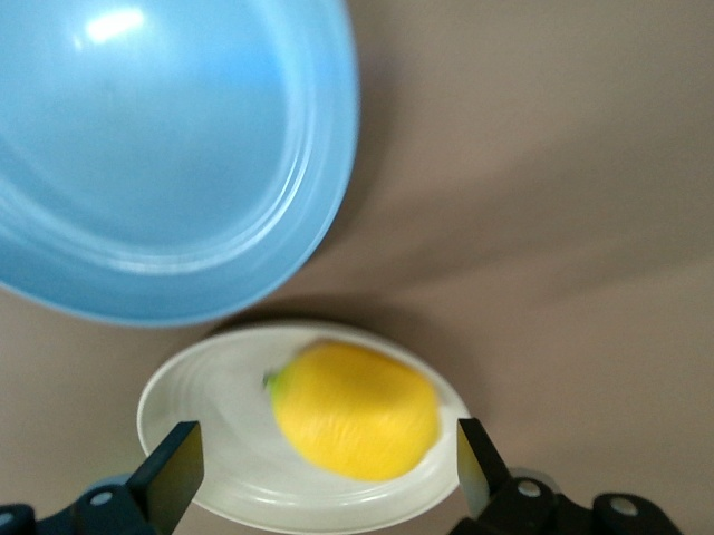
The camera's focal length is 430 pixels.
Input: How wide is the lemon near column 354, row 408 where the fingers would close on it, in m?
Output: 0.091 m.
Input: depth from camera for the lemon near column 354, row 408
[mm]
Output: 211 mm.
